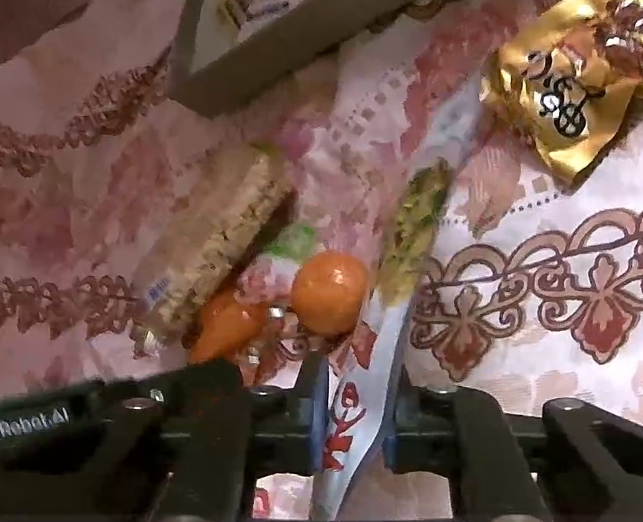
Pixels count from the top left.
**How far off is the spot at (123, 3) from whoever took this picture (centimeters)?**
50.0 cm

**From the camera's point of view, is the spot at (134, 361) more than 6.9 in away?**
Yep

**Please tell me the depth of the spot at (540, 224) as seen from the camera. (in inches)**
7.2 in

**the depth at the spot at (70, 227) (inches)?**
18.4 in

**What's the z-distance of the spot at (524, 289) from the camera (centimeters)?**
17.8 cm

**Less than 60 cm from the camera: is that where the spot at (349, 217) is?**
Yep

